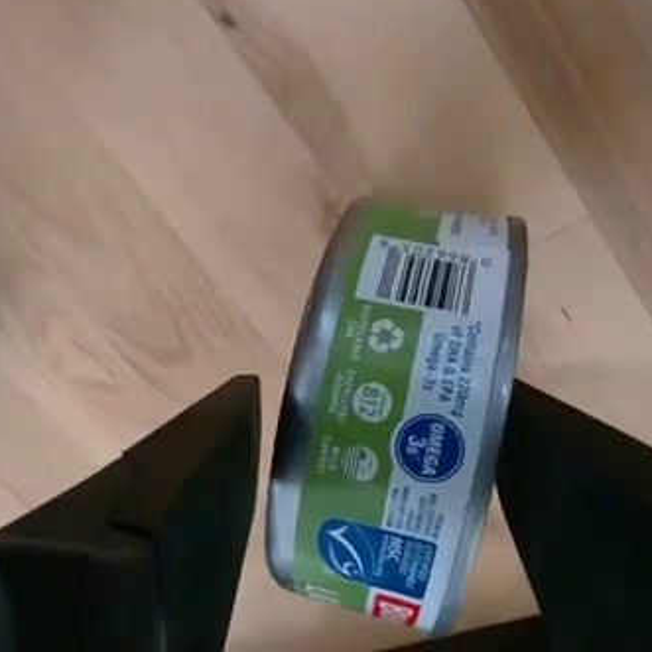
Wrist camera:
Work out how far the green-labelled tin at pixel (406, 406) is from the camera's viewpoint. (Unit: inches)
about 3.5 inches

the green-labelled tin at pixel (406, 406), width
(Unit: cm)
about 3.1 centimetres

